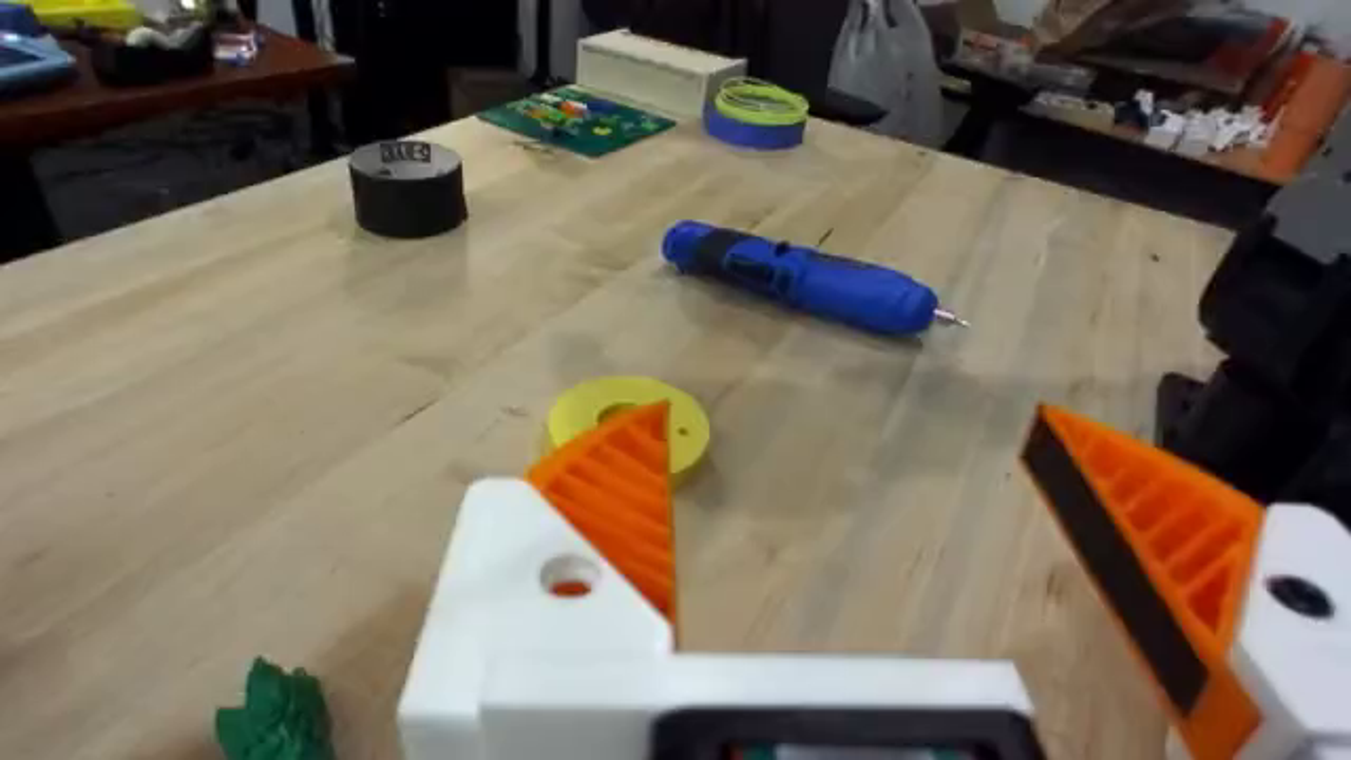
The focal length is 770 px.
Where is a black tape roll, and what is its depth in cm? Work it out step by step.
Position in the image: (408, 184)
Edge pixels: (353, 188), (463, 188)
Span in the image = 463 - 353 = 110 px
Actual span ≈ 8.1 cm
Distance = focal length · actual span / span in the image = 770 · 8.1 / 110 = 56.7 cm
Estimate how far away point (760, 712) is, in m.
0.099
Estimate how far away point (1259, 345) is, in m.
0.369
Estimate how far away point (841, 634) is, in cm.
34.6
